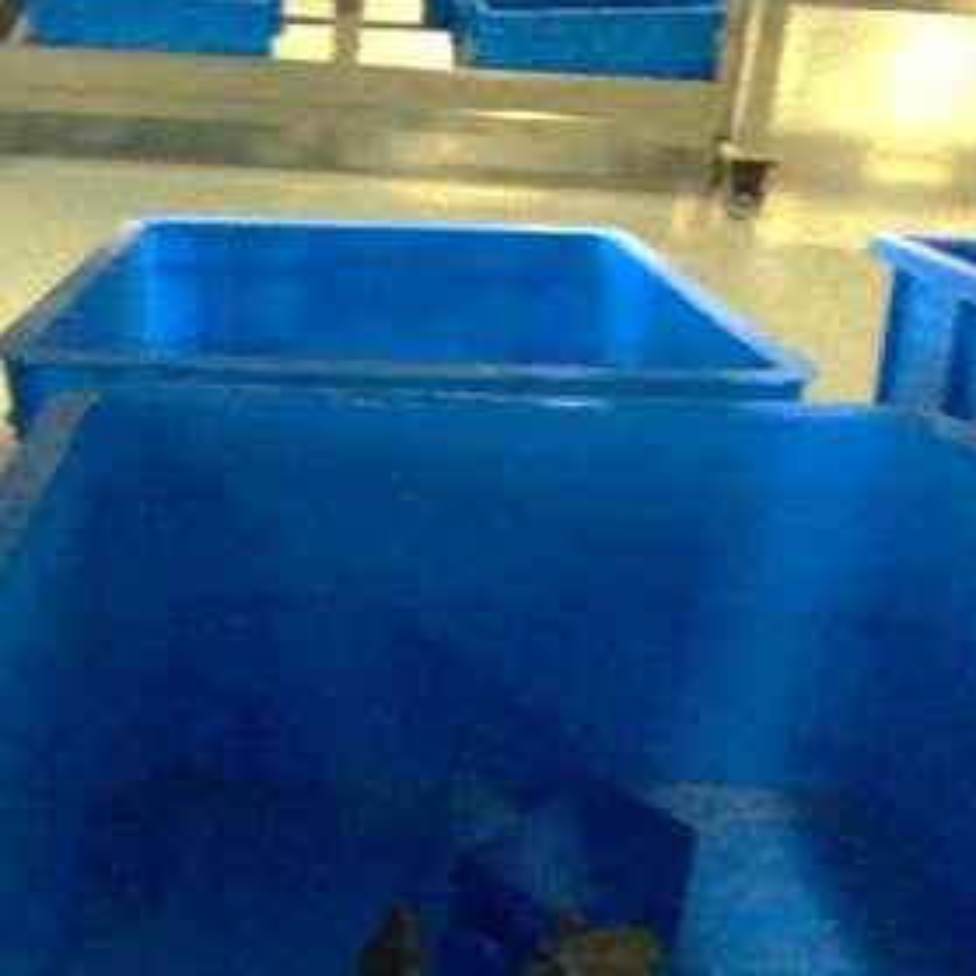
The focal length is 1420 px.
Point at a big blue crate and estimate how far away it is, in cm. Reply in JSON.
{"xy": [323, 306], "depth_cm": 94.0}
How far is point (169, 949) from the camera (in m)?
0.461
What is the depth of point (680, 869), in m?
0.447
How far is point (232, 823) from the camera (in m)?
0.530
